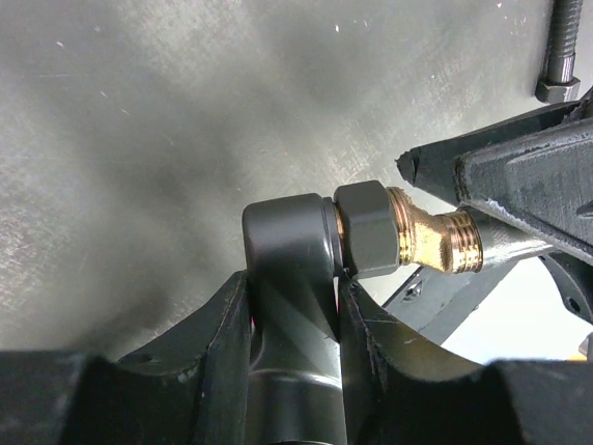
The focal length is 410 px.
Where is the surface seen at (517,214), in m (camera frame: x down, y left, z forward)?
(-0.002, -0.062, 0.113)

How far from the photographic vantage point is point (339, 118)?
20.1 centimetres

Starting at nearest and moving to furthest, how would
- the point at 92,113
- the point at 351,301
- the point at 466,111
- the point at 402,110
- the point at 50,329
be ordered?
the point at 351,301 → the point at 92,113 → the point at 50,329 → the point at 402,110 → the point at 466,111

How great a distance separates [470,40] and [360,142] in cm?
8.6

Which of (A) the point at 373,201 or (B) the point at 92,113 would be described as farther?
(B) the point at 92,113

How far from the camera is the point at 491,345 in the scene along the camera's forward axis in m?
0.465

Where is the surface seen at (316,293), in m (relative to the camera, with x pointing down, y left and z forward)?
(0.021, -0.006, 0.121)

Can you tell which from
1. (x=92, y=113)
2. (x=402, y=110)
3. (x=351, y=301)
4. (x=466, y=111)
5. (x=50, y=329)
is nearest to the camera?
(x=351, y=301)

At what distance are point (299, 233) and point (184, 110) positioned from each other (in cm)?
7.7

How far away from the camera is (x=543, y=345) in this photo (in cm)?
57.8

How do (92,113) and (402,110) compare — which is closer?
(92,113)

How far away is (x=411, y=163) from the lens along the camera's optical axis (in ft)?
0.518

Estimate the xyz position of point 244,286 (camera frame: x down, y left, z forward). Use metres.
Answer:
(0.020, 0.016, 0.127)

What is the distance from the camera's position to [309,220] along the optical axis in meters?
0.116

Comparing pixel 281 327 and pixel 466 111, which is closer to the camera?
pixel 281 327

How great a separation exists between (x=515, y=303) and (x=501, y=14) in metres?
0.319

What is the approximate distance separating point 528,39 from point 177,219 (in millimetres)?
240

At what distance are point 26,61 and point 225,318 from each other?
0.102 meters

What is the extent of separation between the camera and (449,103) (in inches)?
9.48

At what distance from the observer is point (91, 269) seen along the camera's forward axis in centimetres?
16.7

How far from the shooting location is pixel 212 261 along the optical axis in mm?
199

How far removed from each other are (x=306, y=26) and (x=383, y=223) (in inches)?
3.96

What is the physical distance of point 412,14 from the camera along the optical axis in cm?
19.6
